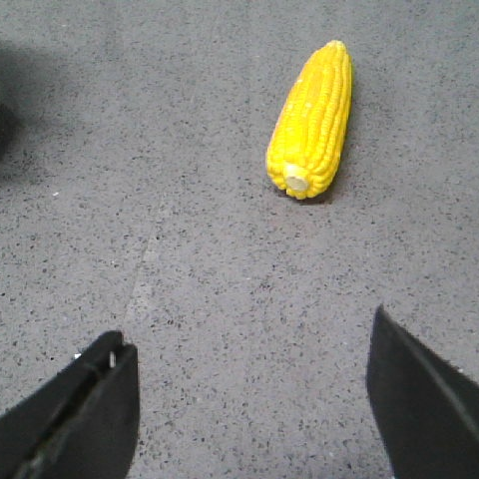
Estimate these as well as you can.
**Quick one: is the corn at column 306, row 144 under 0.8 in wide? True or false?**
False

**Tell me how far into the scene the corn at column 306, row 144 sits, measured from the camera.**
33.6 cm.

